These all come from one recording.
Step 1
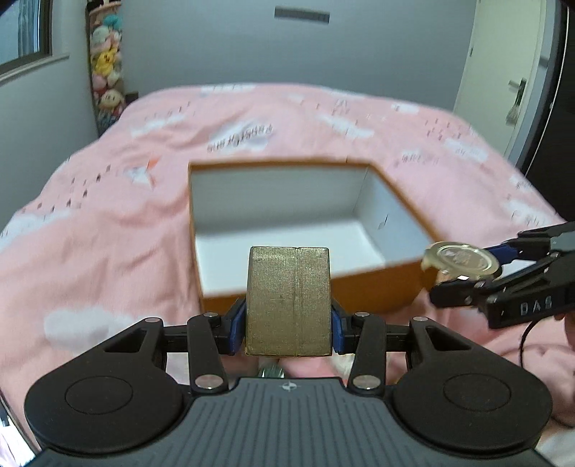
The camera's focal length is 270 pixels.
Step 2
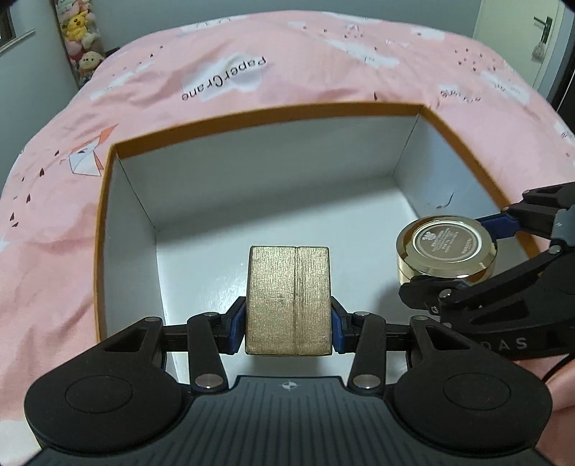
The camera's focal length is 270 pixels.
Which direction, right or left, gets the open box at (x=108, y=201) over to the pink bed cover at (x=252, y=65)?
right
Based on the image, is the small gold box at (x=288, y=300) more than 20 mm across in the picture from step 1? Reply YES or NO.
YES.
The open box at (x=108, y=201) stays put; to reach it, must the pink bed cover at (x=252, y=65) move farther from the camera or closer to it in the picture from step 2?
closer
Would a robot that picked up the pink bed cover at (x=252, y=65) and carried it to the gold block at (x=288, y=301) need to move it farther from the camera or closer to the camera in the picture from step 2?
closer
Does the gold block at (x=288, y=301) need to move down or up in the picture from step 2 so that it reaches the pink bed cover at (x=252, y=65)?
up
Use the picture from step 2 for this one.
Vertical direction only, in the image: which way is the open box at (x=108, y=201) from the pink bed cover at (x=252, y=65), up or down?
down
